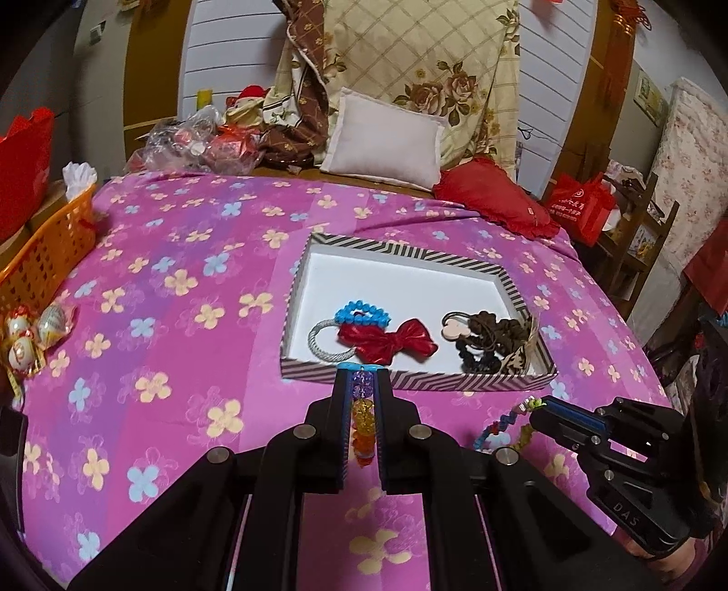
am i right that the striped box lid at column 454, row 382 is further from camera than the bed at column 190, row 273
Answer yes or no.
no
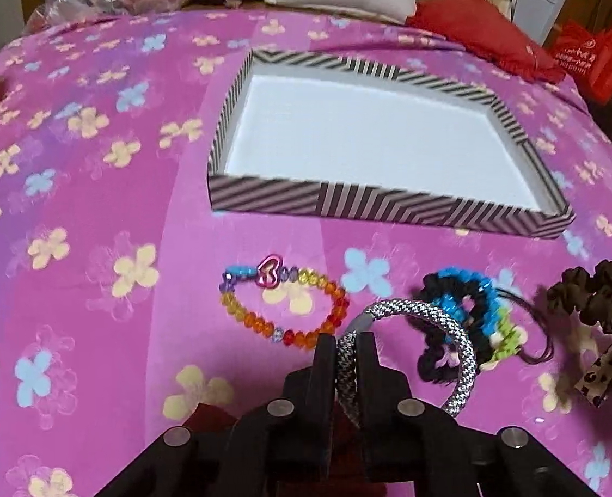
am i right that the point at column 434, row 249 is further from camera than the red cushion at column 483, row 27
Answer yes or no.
no
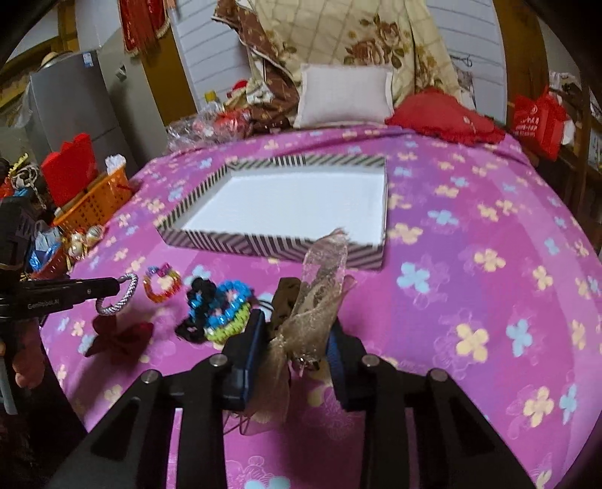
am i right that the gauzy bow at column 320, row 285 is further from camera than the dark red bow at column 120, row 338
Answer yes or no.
no
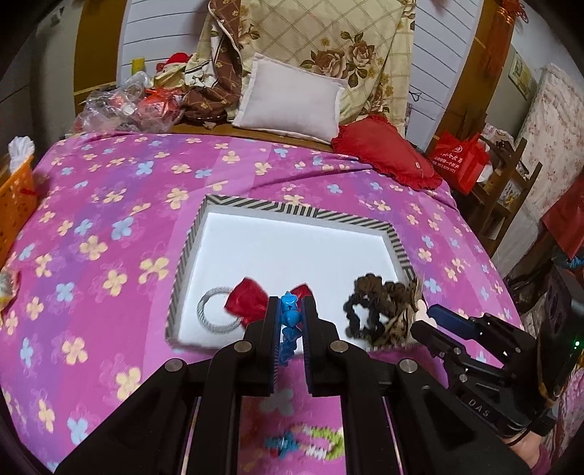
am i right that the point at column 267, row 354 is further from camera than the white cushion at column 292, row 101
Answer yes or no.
no
